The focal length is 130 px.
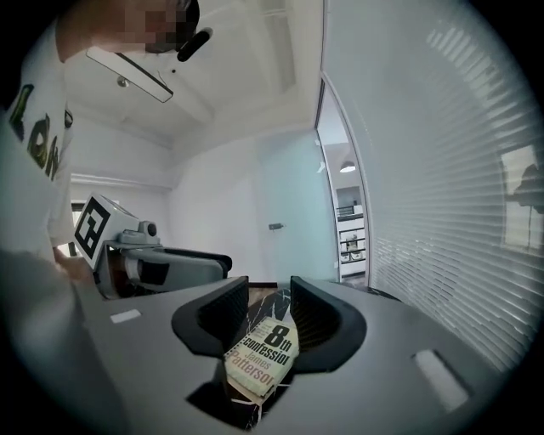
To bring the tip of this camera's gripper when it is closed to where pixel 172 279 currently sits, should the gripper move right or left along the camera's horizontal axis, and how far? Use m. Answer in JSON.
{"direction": "left", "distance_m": 0.081}

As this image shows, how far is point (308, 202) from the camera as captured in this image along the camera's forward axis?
1833 mm

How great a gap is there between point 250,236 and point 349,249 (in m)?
1.962

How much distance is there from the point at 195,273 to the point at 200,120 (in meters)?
3.022

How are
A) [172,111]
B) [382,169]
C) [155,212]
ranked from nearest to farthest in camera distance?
[382,169], [172,111], [155,212]

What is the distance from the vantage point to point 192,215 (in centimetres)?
230.8

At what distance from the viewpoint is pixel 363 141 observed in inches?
19.19

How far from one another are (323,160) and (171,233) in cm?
337.2

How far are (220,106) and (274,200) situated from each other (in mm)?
2166

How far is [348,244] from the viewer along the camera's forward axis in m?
2.328

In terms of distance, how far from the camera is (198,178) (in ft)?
7.417

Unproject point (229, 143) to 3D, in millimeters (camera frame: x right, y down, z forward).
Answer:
(-789, -1337, 2119)

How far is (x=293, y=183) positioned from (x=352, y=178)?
160.4cm

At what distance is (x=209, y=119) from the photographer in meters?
2.178

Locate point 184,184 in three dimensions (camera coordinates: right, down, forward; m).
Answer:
(-1.815, -0.648, 2.349)

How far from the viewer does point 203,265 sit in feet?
0.334

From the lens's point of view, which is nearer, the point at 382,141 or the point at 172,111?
the point at 382,141

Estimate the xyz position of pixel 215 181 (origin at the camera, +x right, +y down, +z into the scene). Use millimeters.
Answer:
(-1018, -621, 2169)

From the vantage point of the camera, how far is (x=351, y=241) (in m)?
2.257

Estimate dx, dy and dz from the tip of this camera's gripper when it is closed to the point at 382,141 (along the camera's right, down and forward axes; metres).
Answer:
(0.429, -0.337, 0.253)

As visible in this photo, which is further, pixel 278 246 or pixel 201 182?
pixel 201 182

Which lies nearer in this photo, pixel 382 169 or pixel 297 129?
pixel 382 169

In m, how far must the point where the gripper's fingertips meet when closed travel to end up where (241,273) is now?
2.251

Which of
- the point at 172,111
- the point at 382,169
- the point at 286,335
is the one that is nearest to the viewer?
the point at 286,335

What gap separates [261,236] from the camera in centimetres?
199.3

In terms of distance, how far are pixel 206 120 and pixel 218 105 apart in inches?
15.67

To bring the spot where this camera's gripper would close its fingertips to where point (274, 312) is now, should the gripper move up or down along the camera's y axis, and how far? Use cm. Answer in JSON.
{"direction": "down", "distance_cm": 42.6}
